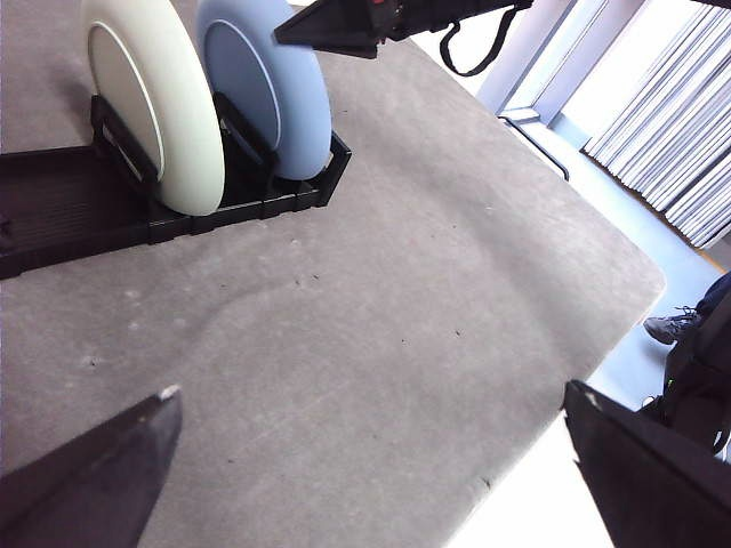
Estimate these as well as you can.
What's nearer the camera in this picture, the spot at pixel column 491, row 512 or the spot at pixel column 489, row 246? spot at pixel column 491, row 512
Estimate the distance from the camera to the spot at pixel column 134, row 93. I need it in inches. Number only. 14.9
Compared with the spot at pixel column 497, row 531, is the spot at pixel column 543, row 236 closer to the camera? No.
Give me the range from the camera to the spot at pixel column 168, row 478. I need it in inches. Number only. 13.5
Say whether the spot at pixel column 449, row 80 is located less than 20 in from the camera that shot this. No.
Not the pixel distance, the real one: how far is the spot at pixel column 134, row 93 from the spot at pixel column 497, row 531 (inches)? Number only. 17.5
